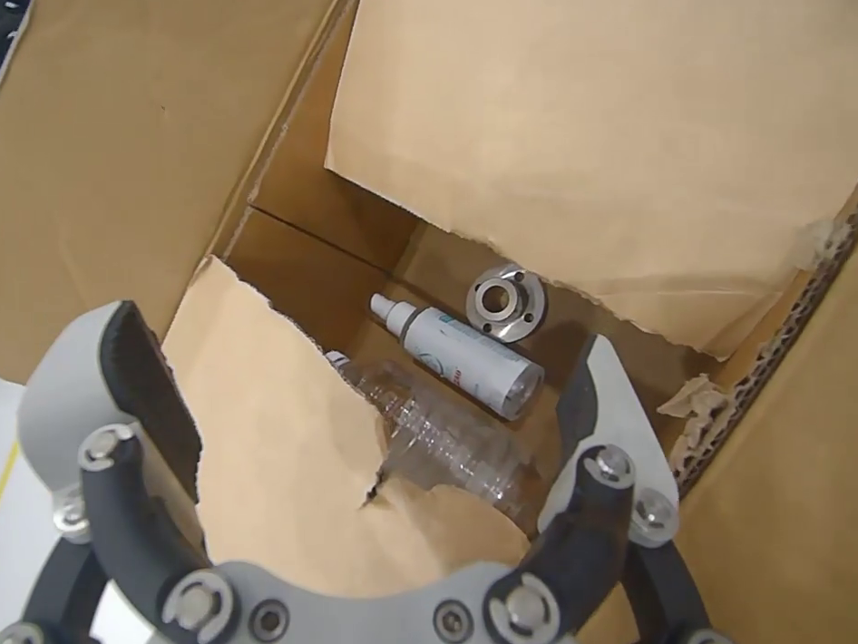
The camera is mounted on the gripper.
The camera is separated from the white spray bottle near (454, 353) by 29 cm.
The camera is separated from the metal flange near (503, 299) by 31 cm.
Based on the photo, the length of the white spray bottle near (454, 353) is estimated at 14 cm.
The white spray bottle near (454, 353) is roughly 4 cm across.
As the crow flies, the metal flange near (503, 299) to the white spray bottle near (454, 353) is 6 cm.
